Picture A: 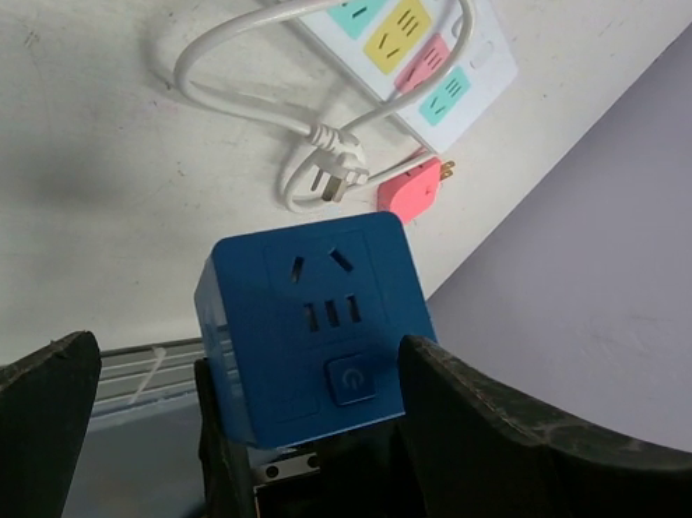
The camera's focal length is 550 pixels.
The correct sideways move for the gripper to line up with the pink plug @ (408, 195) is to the right.
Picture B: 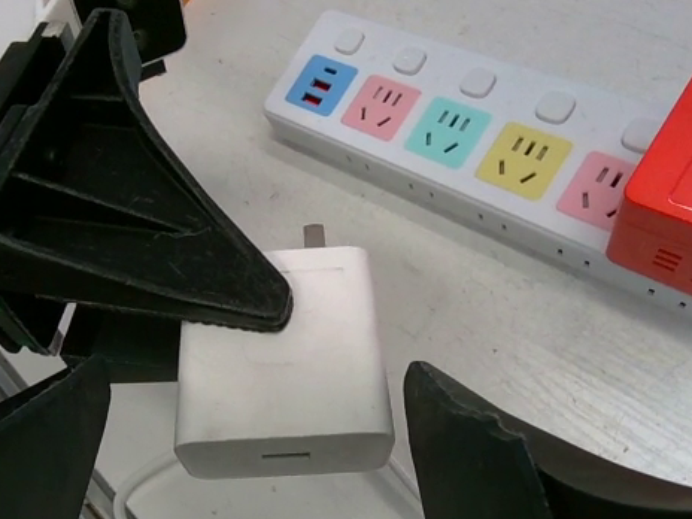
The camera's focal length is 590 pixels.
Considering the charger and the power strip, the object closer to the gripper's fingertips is the charger.
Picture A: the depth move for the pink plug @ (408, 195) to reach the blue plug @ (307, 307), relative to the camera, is closer
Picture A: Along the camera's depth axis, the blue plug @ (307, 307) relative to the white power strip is closer.
